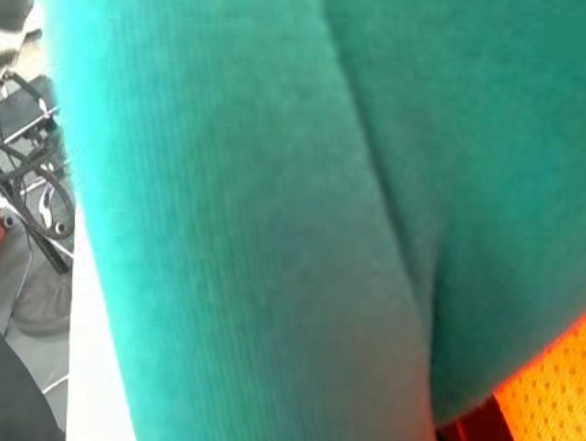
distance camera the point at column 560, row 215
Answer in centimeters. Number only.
6.4
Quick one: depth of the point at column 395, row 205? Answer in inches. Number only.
2.3
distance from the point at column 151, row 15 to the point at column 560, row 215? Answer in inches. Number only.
2.1
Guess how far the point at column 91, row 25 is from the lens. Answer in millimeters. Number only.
59
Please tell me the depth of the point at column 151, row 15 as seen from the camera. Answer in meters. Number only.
0.057
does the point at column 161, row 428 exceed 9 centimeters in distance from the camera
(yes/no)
no
